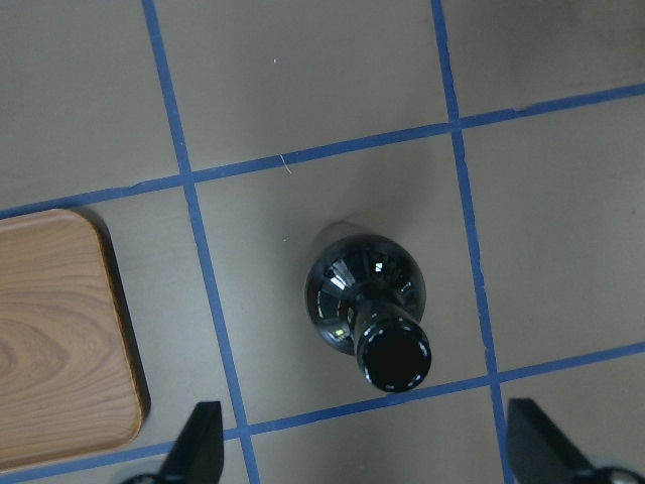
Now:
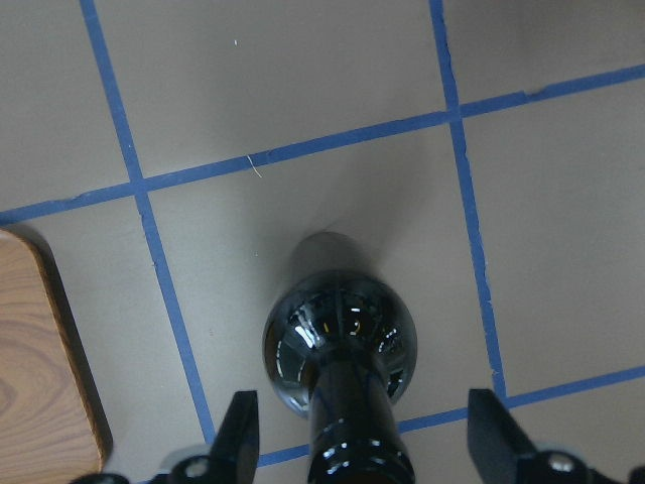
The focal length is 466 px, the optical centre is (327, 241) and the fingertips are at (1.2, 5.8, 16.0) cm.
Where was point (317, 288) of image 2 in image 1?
[347, 248]
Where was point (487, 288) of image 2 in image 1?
[481, 275]
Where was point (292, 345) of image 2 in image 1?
[329, 291]
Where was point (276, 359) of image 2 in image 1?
[317, 305]
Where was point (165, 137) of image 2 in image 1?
[212, 137]
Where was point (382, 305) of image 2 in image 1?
[400, 262]
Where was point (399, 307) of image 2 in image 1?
[414, 267]
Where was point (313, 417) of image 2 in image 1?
[355, 321]
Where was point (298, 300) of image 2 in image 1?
[332, 258]
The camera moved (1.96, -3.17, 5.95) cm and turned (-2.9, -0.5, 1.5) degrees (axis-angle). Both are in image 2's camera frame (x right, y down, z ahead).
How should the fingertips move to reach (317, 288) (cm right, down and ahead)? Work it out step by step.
Same point in image 1: (347, 248)
Lens distortion: small
With the camera's turn undone = (347, 248) rotated by (2.9, 0.5, -1.5) degrees = (351, 224)
Shift in y = 224 − 288 = -64 px
Pixels from centre = 224 − 241 = -17 px
Depth = (focal length × move down − pixels from centre × move ahead) ÷ shift = (466 × (-3.17) − (-17) × 5.95) ÷ (-64) = (-1477.22 − (-101.15)) ÷ (-64) = -1376.07 ÷ (-64) = 21.5 cm
Right of the camera = (x − centre x) × depth ÷ focal length = (317 − 327) × 21.5 ÷ 466 = -0.5 cm
Down from the camera = (y − centre y) × depth ÷ focal length = (288 − 241) × 21.5 ÷ 466 = 2.2 cm
From the fingertips = (right, down, depth) − fingertips = (-0.5, 2.2, 21.5) − (1.2, 5.8, 16.0) = (-1.7, -3.6, 5.5) cm
Would the fingertips close on that exact spot? no
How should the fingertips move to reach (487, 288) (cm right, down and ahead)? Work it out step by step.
Same point in image 1: (481, 275)
Lens distortion: small
With the camera's turn undone = (481, 275) rotated by (2.9, 0.5, -1.5) degrees = (486, 247)
Shift in y = 247 − 288 = -41 px
Pixels from centre = 247 − 241 = 6 px
Depth = (focal length × move down − pixels from centre × move ahead) ÷ shift = (466 × (-3.17) − 6 × 5.95) ÷ (-41) = (-1477.22 − 35.7) ÷ (-41) = -1512.92 ÷ (-41) = 36.9 cm
Right of the camera = (x − centre x) × depth ÷ focal length = (487 − 327) × 36.9 ÷ 466 = 12.7 cm
Down from the camera = (y − centre y) × depth ÷ focal length = (288 − 241) × 36.9 ÷ 466 = 3.7 cm
From the fingertips = (right, down, depth) − fingertips = (12.7, 3.7, 36.9) − (1.2, 5.8, 16.0) = (11.5, -2.1, 20.9) cm
Would the fingertips close on that exact spot? no
